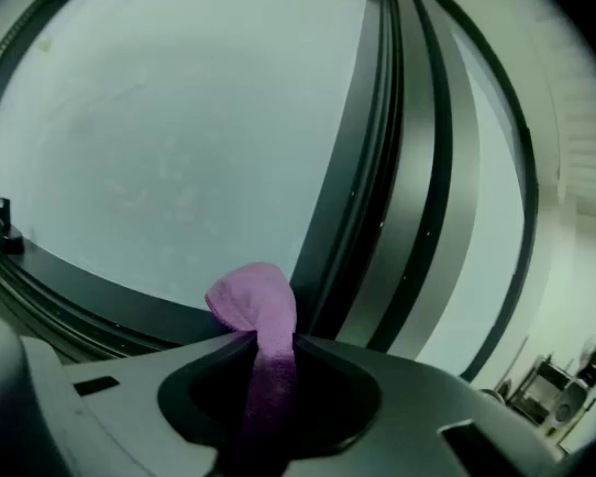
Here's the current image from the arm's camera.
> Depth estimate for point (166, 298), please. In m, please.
0.13 m
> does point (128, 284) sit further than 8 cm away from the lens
yes
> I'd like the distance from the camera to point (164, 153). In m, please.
0.12 m
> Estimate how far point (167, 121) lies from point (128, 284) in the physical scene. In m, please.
0.17 m
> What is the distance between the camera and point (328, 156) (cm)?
16 cm
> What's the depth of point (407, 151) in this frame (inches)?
4 in
